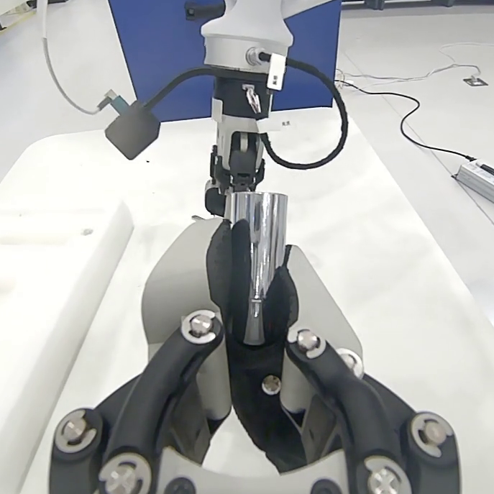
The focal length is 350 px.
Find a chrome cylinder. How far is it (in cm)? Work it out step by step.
Pixel: (262, 242)
Endpoints: (252, 344), (257, 192)
Size in the image = √((257 - 252)² + (344 - 192)²) = 152 px
Physical size ≈ 5.0 cm
Distance = focal length × physical size / size in the image = 350 × 5.0 / 152 = 11.5 cm
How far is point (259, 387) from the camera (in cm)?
10.9
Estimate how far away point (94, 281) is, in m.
0.356
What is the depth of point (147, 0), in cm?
57.5
